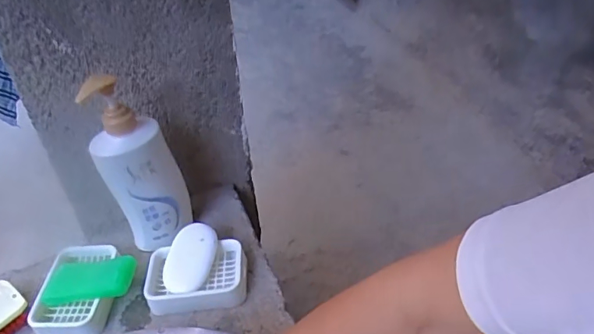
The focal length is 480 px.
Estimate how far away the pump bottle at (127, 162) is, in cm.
58.3
